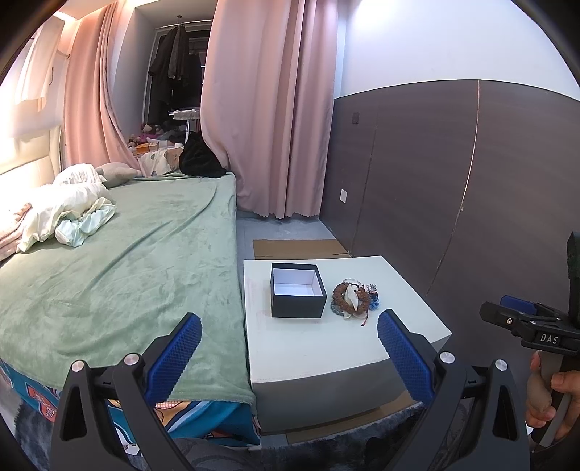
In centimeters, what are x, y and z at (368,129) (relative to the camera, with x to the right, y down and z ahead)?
(52.0, -78.7, 126.8)

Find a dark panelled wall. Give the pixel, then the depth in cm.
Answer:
[453, 188], 70.4 cm

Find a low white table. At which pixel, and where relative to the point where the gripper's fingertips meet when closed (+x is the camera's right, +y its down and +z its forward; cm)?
(326,344), offset (6.9, 14.5, 25.3)

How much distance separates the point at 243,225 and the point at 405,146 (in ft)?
4.71

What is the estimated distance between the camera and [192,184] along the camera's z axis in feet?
4.33

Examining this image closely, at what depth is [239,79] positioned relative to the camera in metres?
1.37

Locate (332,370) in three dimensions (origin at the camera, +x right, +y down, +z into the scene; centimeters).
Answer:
(7.1, 20.6, 33.1)

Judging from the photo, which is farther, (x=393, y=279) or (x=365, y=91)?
(x=365, y=91)

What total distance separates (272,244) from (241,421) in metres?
1.43

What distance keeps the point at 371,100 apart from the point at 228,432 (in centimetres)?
170.2

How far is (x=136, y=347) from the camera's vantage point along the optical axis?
12.14 inches

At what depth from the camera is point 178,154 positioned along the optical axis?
1.63 metres

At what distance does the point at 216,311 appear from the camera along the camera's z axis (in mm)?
433

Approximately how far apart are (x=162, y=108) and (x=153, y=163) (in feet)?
2.19

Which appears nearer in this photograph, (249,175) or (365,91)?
(365,91)

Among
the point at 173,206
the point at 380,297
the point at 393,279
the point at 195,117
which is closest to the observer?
the point at 380,297

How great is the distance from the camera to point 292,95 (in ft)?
4.87

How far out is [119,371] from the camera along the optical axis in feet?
0.17

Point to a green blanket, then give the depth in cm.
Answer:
(127, 261), 52.6 cm

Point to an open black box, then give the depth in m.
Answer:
(297,295), 0.415 m

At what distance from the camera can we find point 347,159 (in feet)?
5.17
